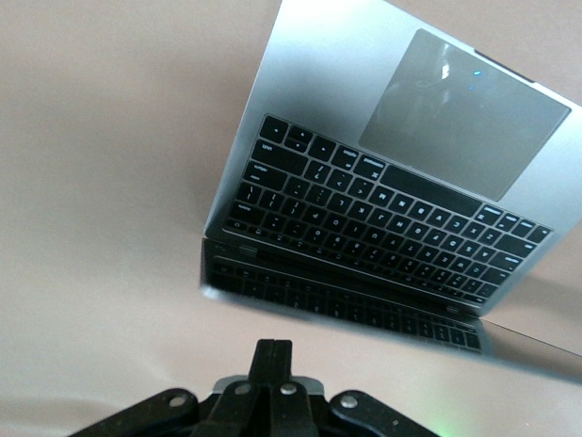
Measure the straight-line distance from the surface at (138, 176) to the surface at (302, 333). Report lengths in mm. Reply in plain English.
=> Looks like 226 millimeters.
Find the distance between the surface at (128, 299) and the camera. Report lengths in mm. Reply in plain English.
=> About 351 millimeters.
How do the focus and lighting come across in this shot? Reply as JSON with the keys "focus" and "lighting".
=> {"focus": "slightly soft", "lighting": "bright overall, with some glare"}
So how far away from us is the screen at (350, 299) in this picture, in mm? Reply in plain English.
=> Its depth is about 318 millimeters.
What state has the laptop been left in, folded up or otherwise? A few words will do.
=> Open, with its keyboard exposed
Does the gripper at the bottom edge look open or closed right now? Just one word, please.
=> Closed
